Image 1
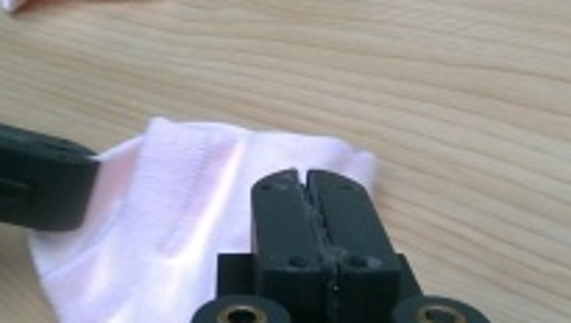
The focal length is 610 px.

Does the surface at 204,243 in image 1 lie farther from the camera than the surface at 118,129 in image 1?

no

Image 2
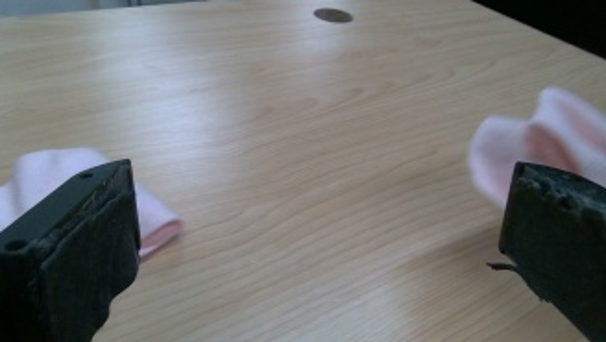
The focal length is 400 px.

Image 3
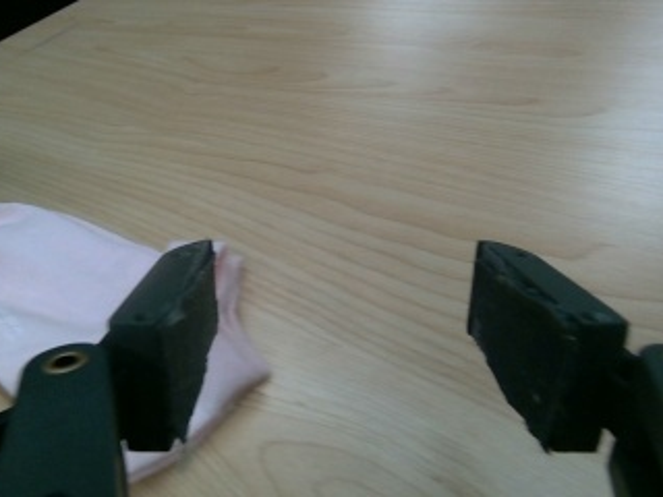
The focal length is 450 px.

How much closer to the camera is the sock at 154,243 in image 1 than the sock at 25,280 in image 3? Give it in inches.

1.3 inches

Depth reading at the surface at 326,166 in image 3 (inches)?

~9.4 inches

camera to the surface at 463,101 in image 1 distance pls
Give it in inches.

~7.9 inches

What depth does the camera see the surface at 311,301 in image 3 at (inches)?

~7.1 inches

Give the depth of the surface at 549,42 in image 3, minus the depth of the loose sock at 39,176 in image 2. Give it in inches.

3.8 inches

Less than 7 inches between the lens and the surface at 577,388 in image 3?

yes

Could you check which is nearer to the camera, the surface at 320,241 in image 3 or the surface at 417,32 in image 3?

the surface at 320,241 in image 3

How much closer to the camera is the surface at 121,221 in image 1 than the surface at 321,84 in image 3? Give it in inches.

5.1 inches

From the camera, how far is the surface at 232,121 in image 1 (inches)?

~8.4 inches

